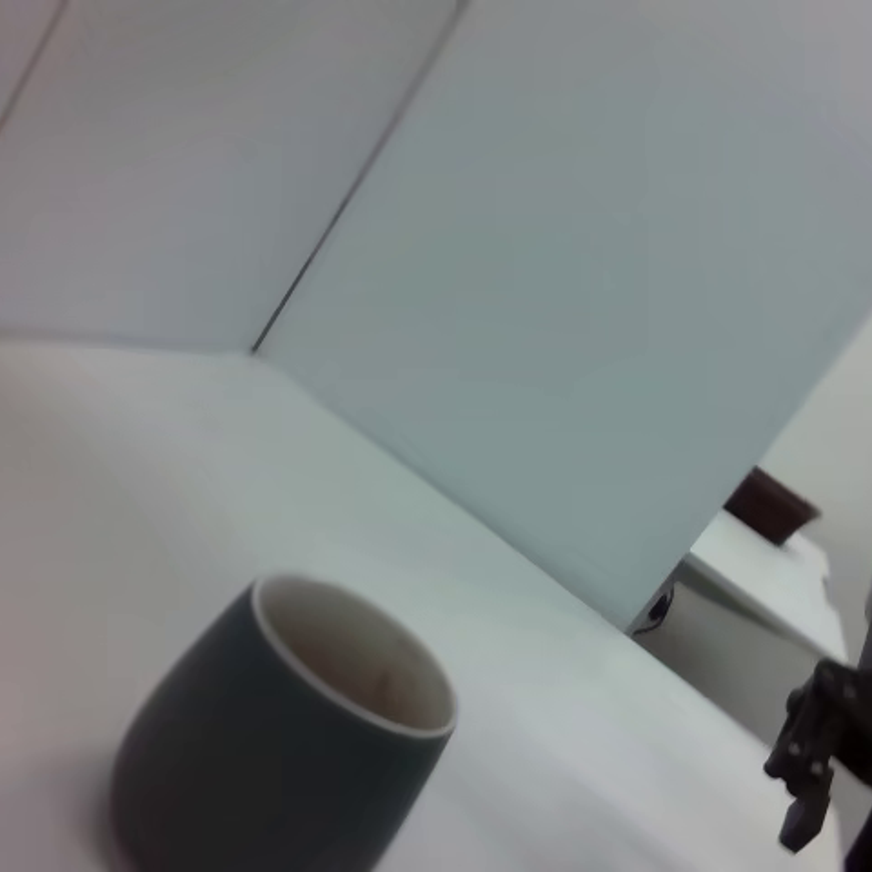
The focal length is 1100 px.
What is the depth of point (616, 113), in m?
0.853
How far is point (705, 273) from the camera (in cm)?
84.5
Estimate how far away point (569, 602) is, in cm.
86.2
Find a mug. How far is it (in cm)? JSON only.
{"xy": [286, 743], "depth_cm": 31.3}
